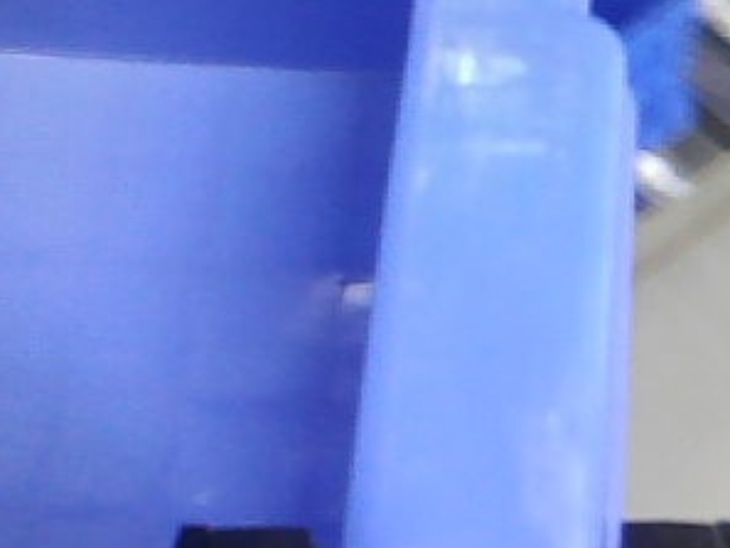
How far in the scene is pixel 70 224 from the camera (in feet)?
0.978

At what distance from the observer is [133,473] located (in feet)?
0.907

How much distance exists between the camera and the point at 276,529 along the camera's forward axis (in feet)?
0.353

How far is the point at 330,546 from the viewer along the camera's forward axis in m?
0.375

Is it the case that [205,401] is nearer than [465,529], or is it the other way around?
[465,529]

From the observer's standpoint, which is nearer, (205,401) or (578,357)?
(578,357)

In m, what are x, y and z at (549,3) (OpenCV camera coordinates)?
(0.016, -0.024, 0.108)

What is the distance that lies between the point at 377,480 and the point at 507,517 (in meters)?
0.011

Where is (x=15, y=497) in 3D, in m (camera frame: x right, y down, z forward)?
(-0.076, 0.049, 0.273)

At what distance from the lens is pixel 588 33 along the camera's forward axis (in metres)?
0.107

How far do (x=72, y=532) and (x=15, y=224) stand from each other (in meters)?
0.078

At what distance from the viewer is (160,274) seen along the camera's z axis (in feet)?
0.960

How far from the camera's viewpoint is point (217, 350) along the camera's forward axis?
0.298 metres

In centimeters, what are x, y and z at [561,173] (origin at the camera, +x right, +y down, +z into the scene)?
(1.8, -0.9, 11.2)

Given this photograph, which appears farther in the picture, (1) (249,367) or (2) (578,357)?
(1) (249,367)

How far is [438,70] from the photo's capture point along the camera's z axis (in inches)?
4.16

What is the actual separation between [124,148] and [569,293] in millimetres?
212

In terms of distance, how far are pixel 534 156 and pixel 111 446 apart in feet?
0.615

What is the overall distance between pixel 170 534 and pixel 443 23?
0.196 m

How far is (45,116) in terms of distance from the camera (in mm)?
307
